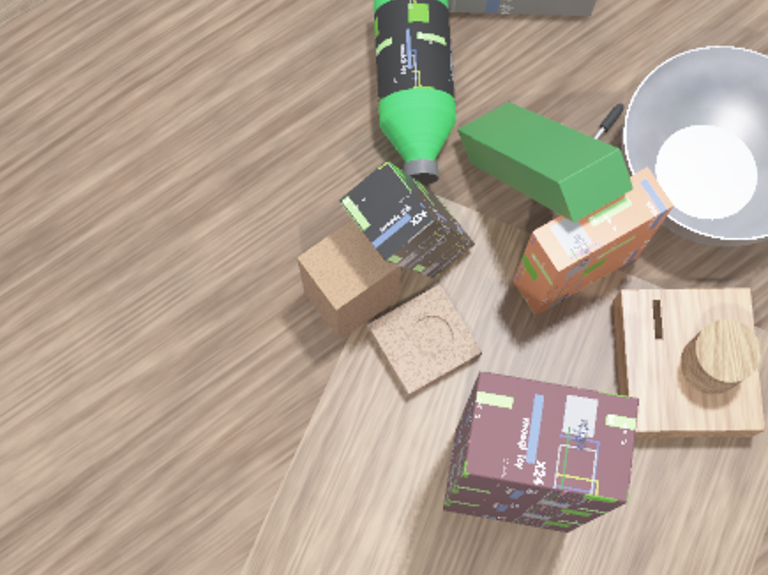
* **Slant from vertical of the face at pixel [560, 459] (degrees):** 90
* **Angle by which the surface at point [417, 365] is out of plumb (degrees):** 90
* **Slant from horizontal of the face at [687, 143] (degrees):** 0
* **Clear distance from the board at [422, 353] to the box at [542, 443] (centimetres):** 4.3
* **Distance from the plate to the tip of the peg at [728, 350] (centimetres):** 5.0
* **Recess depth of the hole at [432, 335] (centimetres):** 0.4
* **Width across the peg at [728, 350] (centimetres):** 5.1
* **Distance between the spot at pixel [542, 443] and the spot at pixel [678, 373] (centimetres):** 26.7
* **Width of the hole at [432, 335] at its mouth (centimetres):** 3.5
